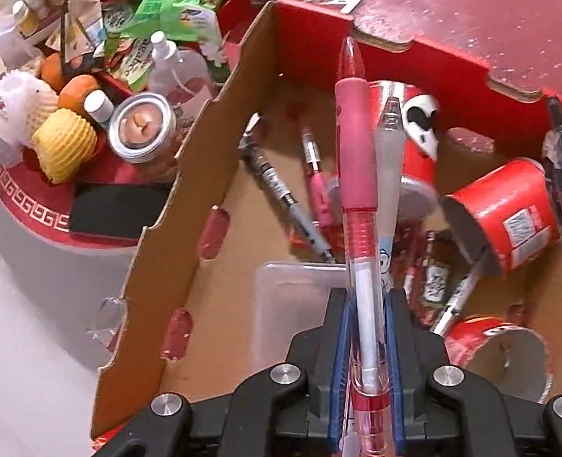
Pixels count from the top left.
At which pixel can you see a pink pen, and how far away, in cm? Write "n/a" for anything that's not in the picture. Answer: (351, 143), 10.7 cm
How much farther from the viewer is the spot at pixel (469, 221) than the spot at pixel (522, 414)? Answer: 16.4 cm.
